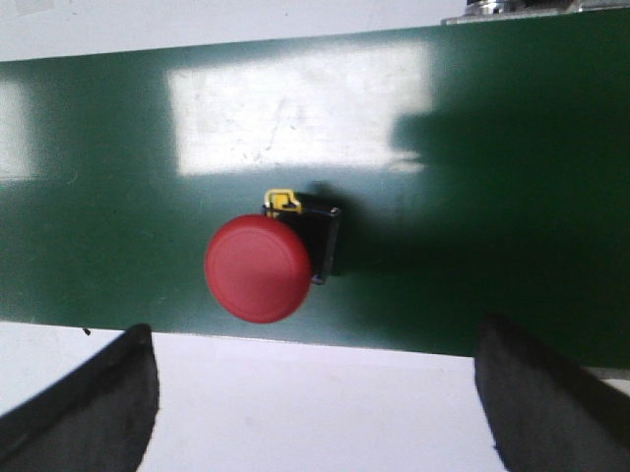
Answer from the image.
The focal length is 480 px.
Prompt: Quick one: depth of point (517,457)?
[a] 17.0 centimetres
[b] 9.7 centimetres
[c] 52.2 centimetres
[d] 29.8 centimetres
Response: b

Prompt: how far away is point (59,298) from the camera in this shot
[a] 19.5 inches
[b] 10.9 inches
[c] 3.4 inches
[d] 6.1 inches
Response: b

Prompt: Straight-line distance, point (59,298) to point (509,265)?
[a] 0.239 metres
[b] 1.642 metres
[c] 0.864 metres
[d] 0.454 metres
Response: a

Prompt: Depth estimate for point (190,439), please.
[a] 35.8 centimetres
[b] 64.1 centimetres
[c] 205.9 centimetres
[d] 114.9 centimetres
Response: a

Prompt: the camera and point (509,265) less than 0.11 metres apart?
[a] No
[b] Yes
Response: a

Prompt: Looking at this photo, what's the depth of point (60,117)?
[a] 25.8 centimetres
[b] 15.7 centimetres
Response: a

